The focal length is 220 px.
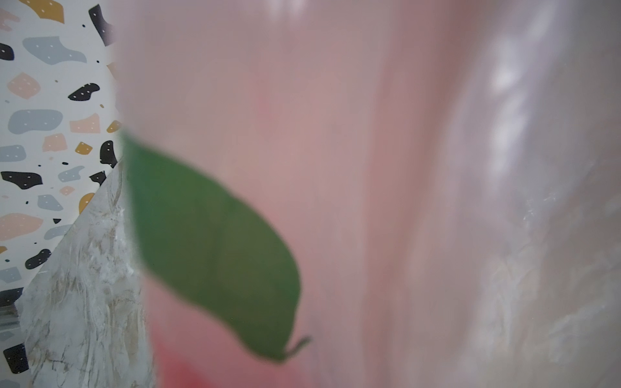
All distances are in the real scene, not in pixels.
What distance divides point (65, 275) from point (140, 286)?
20.1 centimetres

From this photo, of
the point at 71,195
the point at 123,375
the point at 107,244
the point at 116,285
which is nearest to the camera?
the point at 123,375

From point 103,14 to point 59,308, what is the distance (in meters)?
0.456

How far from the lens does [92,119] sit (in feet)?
1.237

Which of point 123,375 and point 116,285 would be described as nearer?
point 123,375

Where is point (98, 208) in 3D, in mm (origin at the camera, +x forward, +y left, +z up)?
(400, 383, -7)

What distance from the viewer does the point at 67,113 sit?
351 millimetres

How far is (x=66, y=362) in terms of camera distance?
0.345 metres

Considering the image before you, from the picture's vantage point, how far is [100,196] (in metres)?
0.405

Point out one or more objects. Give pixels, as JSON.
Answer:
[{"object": "green leaf", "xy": [215, 242]}]

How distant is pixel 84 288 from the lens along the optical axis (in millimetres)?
367

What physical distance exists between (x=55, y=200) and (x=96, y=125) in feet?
0.511

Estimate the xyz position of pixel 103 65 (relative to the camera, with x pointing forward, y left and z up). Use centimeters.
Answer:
(35.1, 32.8, 21.0)

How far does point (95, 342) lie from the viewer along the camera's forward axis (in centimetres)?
33.2

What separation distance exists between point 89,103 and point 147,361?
0.392m

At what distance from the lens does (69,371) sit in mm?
339

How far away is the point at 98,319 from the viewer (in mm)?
340

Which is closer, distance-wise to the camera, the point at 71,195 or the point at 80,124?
the point at 80,124
